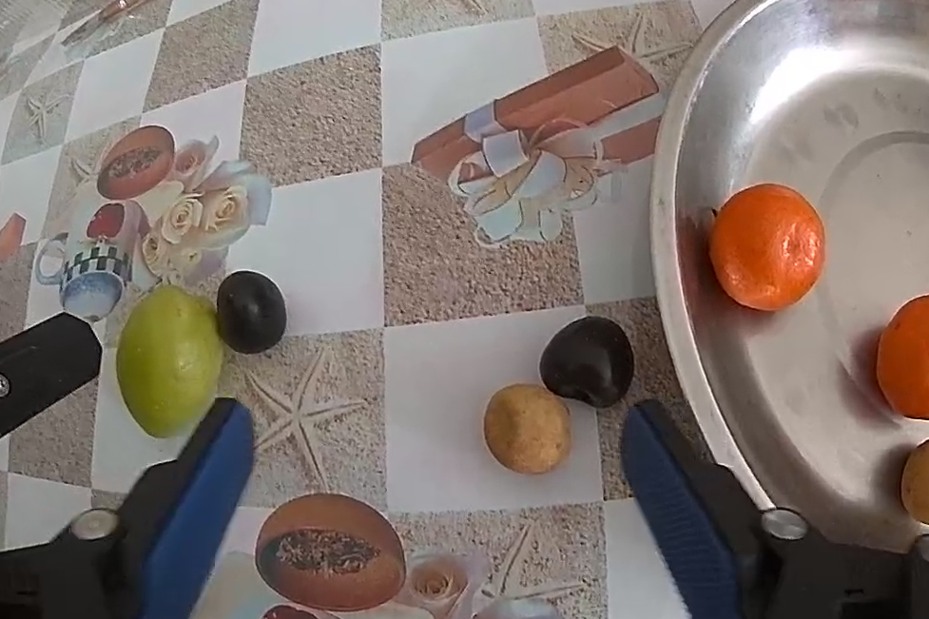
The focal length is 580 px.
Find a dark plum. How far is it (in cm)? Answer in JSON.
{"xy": [252, 311], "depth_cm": 18.4}
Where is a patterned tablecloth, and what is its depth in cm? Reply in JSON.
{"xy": [455, 56], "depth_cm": 22.5}
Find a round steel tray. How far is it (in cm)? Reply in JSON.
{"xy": [911, 56], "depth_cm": 16.7}
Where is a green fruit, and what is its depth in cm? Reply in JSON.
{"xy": [170, 360], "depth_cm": 17.5}
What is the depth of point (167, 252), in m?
0.231
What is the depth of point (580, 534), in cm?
15.2
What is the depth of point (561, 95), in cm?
20.7
